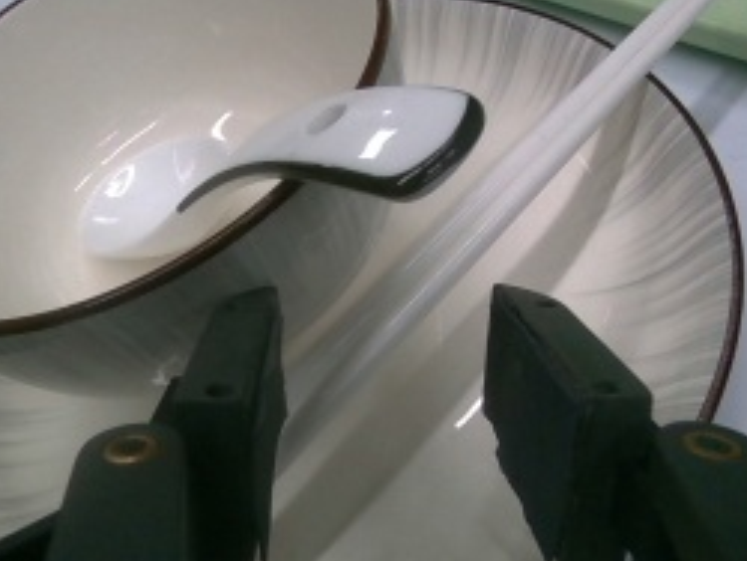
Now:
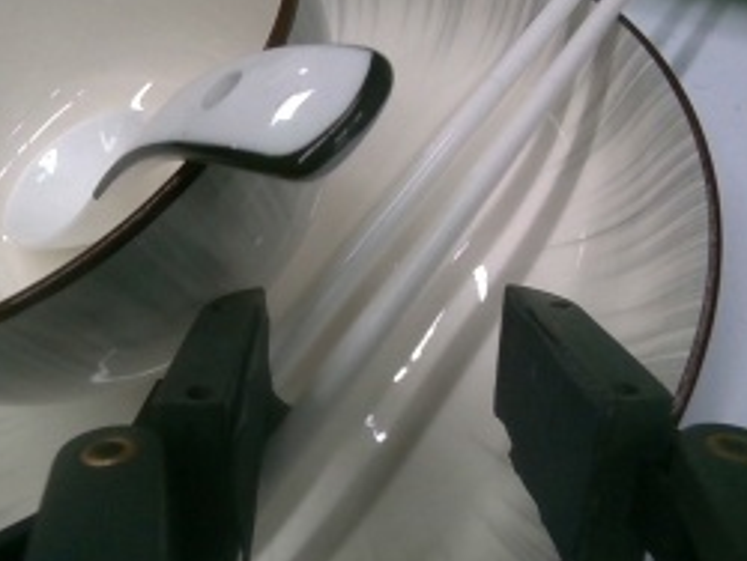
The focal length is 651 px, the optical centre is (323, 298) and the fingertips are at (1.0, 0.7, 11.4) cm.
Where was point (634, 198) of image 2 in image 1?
[663, 254]
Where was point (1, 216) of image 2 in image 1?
[76, 224]
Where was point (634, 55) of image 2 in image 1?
[673, 122]
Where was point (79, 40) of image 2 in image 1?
[169, 68]
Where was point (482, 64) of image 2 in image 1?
[529, 118]
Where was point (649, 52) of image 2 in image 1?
[687, 120]
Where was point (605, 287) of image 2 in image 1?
[629, 335]
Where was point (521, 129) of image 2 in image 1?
[561, 180]
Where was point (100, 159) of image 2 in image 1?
[174, 181]
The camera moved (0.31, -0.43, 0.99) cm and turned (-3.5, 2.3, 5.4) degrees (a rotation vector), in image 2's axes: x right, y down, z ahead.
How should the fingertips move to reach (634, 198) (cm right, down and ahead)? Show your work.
Same point in image 1: (663, 254)
Lens distortion: small
With the camera's turn undone = (663, 254) rotated by (3.5, -2.3, -5.4) degrees = (625, 185)
Parallax in y = 185 - 198 = -13 px
Pixels from centre = 185 - 298 = -113 px
Depth = (focal length * move down - pixels from centre * move ahead) / parallax = (651 * (-0.43) - (-113) * 0.99) / (-13) = (-279.93 - (-111.87)) / (-13) = -168.06 / (-13) = 12.9 cm
Right of the camera = (x - centre x) * depth / focal length = (634 - 323) * 12.9 / 651 = 6.2 cm
Down from the camera = (y - centre y) * depth / focal length = (198 - 298) * 12.9 / 651 = -2.0 cm
Offset = (right, down, depth) - fingertips = (6.2, -2.0, 12.9) - (1.0, 0.7, 11.4) = (5.2, -2.7, 1.5) cm
Between the fingers? no
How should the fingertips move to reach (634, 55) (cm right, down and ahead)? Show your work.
Same point in image 1: (673, 122)
Lens distortion: small
With the camera's turn undone = (673, 122) rotated by (3.5, -2.3, -5.4) degrees = (627, 51)
Parallax in x = 627 - 634 = -7 px, too small to triangulate
Depth: about 12.8 cm
Right of the camera = (x - centre x) * depth / focal length = (634 - 323) * 12.8 / 651 = 6.1 cm
Down from the camera = (y - centre y) * depth / focal length = (55 - 298) * 12.8 / 651 = -4.8 cm
Offset = (right, down, depth) - fingertips = (6.1, -4.8, 12.8) - (1.0, 0.7, 11.4) = (5.1, -5.5, 1.4) cm
Between the fingers? no
